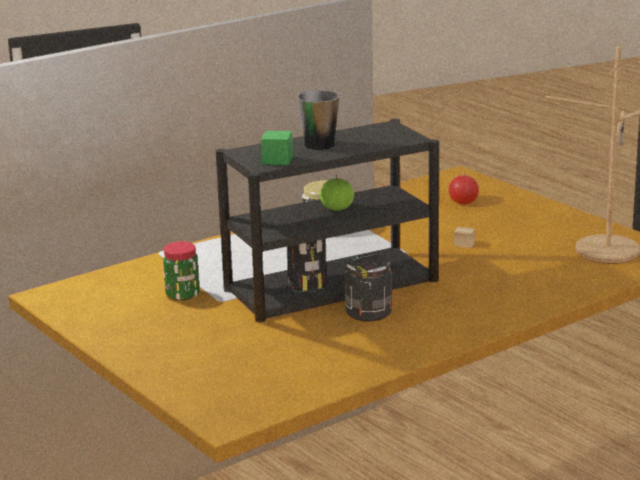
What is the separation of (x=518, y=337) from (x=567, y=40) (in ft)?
15.54

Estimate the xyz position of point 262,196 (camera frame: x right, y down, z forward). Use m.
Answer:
(-0.139, -0.105, 3.419)

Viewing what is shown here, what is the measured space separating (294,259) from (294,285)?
0.05 metres

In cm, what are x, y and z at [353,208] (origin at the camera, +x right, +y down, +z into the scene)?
(6.3, -5.9, 264.8)

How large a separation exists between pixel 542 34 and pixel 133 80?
4161 millimetres

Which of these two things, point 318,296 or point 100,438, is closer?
point 318,296

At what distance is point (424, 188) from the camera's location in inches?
124.98

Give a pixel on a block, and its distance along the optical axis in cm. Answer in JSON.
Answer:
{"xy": [464, 237], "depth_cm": 284.2}

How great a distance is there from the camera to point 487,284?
8.779 feet

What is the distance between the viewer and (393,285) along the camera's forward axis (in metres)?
2.66

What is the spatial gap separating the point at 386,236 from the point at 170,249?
0.51 metres

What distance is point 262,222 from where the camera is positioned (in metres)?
2.59

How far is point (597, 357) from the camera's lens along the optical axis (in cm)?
411.4

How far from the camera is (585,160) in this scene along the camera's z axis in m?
5.73

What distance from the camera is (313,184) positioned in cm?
293.1

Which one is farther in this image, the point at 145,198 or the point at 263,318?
the point at 145,198

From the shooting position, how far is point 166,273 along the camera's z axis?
263.0 cm

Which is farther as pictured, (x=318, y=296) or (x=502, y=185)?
(x=502, y=185)
